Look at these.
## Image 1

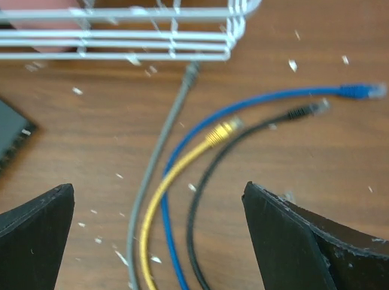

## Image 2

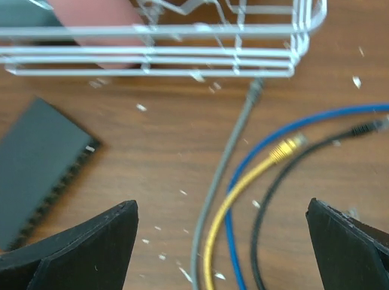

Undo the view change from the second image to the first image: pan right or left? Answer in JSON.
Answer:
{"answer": "left"}
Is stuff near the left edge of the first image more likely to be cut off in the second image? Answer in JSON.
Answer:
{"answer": "no"}
